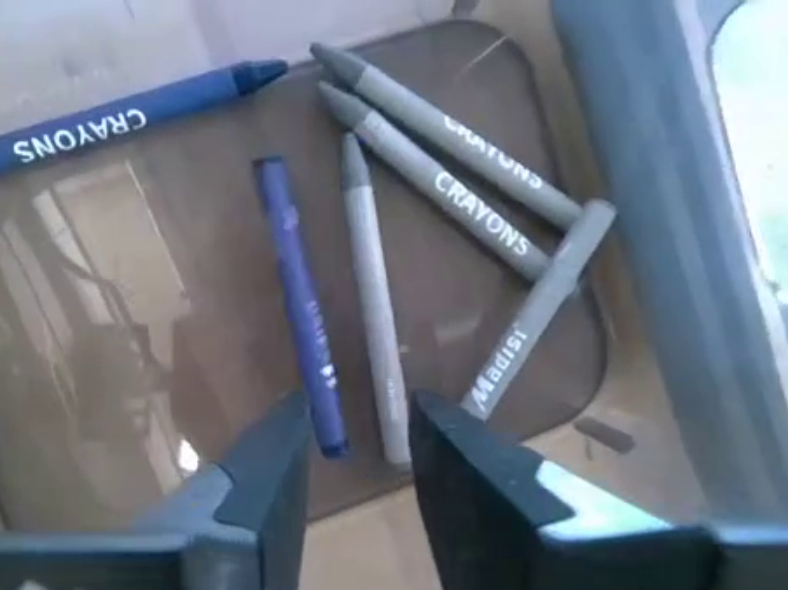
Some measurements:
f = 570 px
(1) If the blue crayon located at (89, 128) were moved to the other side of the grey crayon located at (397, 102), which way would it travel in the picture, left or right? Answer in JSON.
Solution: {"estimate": "right"}
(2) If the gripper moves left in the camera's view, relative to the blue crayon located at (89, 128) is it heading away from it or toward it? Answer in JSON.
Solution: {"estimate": "toward it"}
